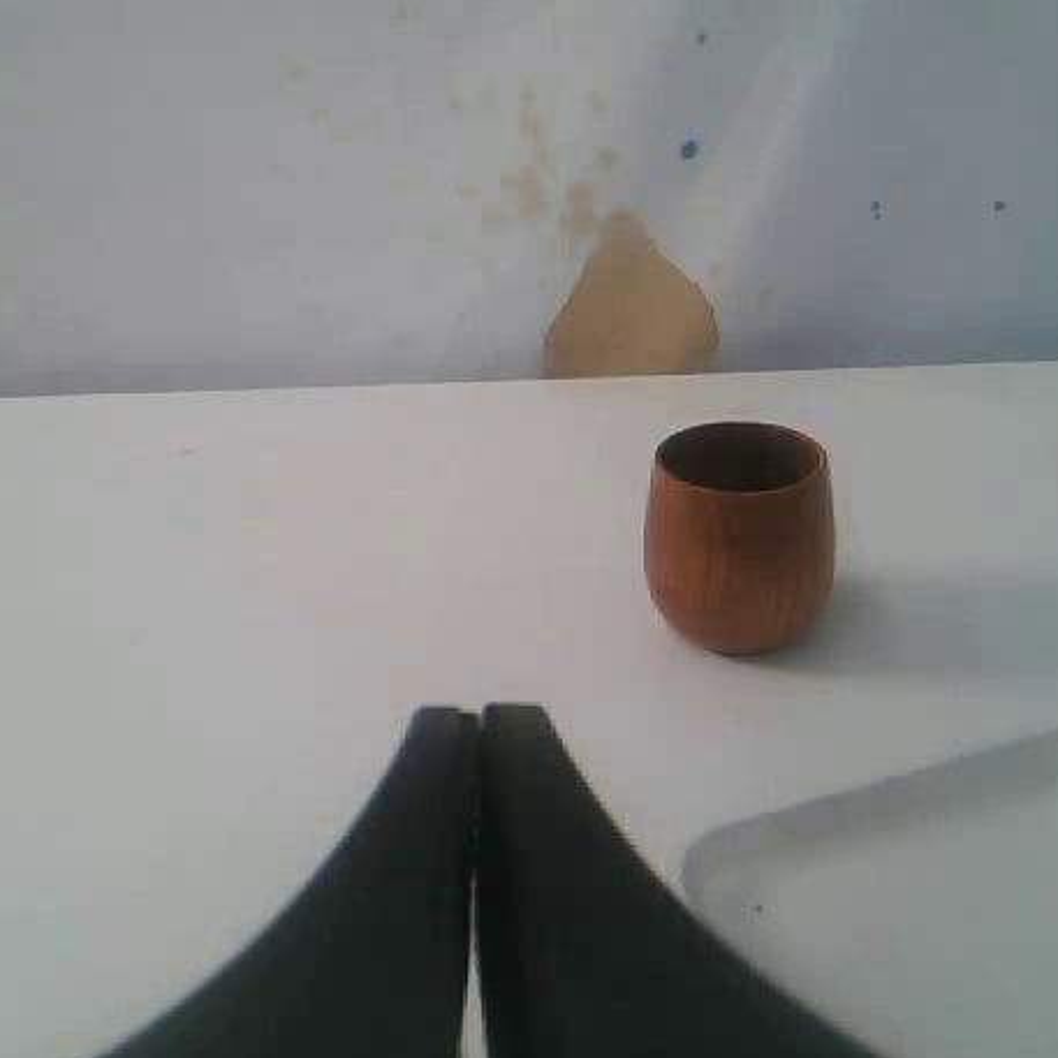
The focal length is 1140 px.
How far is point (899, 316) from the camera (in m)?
0.735
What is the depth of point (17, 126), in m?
0.730
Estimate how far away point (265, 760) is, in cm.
41.9
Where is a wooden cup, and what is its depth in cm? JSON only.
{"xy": [737, 529], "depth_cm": 41.8}
